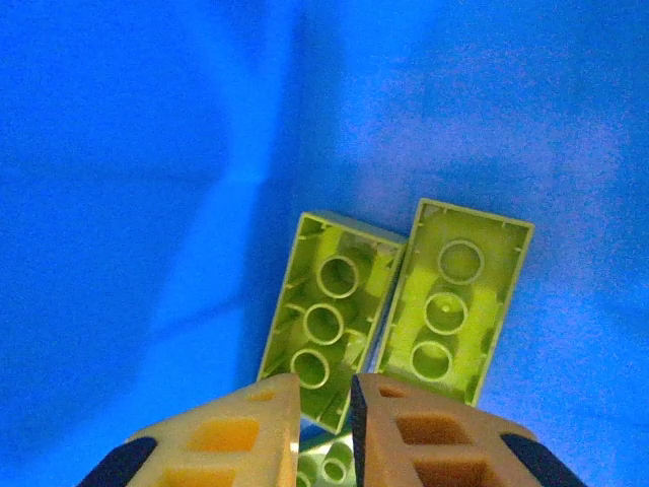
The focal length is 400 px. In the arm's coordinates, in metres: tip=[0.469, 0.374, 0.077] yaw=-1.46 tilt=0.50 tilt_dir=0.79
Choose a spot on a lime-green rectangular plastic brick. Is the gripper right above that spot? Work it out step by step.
Lime-green rectangular plastic brick: at (464, 256)
Going straight down, the gripper lands at: (361, 349)
Gap right in the picture ≈ 0.030 m
Gap up in the picture ≈ 0.029 m
Picture right, in the arm's axes = (cos(yaw), sin(yaw)) = (cos(-1.46), sin(-1.46)) = (0.111, -0.994)
Picture up, in the arm's axes = (-sin(yaw), cos(yaw)) = (0.994, 0.111)
Move = gap right × picture right + gap up × picture up = 0.030 × (0.111, -0.994) + 0.029 × (0.994, 0.111) = (0.032, -0.027) m
New position = tip + move = (0.469, 0.374) + (0.032, -0.027) = (0.501, 0.347) m
Distance to move = √(0.032² + (-0.027)²) = 0.042 m
Lined up (within 0.02 m)? 0.042 ≥ 0.02, so no
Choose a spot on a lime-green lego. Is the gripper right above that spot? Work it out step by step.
Lime-green lego: at (326, 461)
Going straight down, the gripper lands at: (361, 349)
Gap right in the picture ≈ -0.015 m
Gap up in the picture ≈ -0.045 m
Picture right, in the arm's axes = (cos(yaw), sin(yaw)) = (cos(-1.46), sin(-1.46)) = (0.111, -0.994)
Picture up, in the arm's axes = (-sin(yaw), cos(yaw)) = (0.994, 0.111)
Move = gap right × picture right + gap up × picture up = -0.015 × (0.111, -0.994) + (-0.045) × (0.994, 0.111) = (-0.046, 0.010) m
New position = tip + move = (0.469, 0.374) + (-0.046, 0.010) = (0.423, 0.384) m
Distance to move = √((-0.046)² + 0.010²) = 0.047 m
Lined up (within 0.02 m)? 0.047 ≥ 0.02, so no
